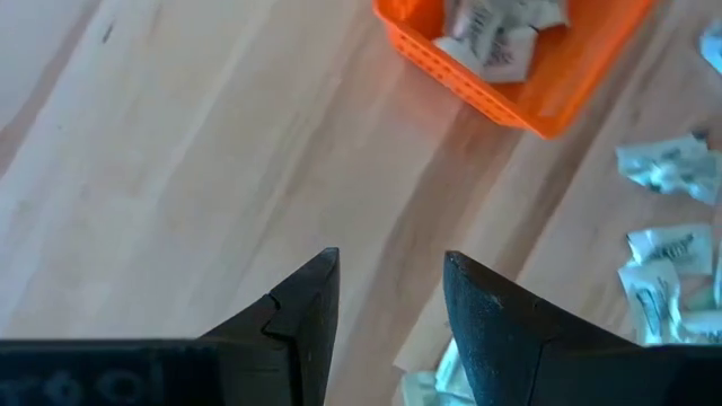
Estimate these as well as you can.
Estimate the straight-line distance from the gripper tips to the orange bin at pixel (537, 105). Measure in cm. The fingertips are 16.2 cm from the orange bin at pixel (537, 105).
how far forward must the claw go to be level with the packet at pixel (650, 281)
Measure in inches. Close to 4.3 in.
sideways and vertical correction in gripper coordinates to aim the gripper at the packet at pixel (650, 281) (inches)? To line the gripper up with the packet at pixel (650, 281) in its own frame, it should move 6.9 in to the right and 2.8 in down.
